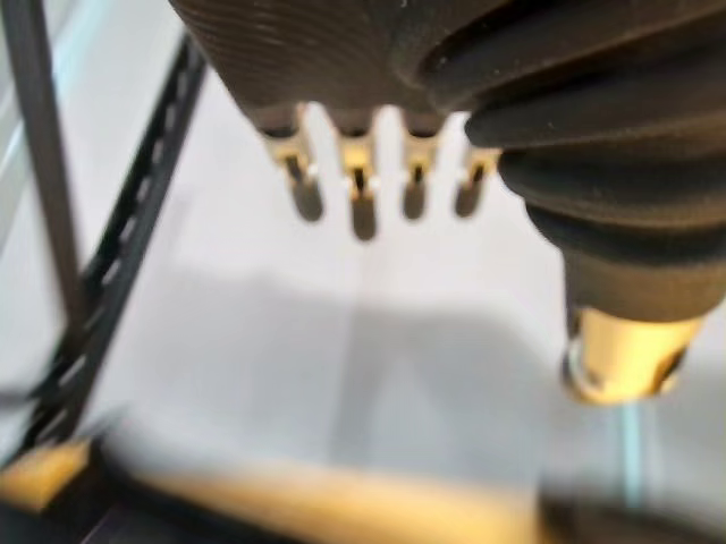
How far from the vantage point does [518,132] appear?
7.0 cm

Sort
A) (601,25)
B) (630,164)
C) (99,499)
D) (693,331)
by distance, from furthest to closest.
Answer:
(693,331) > (99,499) > (630,164) > (601,25)

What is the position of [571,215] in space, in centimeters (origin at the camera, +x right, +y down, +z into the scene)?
(5.3, -1.8, 9.3)

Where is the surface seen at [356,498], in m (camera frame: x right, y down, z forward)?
(-0.009, 0.106, 0.169)

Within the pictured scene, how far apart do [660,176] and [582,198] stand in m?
0.014

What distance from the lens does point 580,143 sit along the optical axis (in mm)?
73

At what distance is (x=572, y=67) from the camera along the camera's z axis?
5.6 centimetres

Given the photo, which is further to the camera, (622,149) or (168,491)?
(168,491)

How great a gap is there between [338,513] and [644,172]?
17.2 cm

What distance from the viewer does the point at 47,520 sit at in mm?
136

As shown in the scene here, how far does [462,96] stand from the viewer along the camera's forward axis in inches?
2.55

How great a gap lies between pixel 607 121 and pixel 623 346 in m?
0.181

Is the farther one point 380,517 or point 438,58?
point 380,517

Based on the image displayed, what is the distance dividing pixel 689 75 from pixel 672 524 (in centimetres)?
24.5

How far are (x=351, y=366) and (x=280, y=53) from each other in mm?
622

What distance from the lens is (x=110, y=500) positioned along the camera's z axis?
14.1 cm

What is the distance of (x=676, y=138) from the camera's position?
0.217 feet

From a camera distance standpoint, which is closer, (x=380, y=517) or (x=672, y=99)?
(x=672, y=99)

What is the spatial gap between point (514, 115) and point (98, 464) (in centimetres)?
22.0

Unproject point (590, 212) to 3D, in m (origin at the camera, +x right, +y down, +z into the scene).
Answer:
(0.047, -0.015, 0.076)

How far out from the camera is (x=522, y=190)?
9.2 centimetres

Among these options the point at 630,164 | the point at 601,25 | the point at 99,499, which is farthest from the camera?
the point at 99,499

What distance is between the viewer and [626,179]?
0.071m
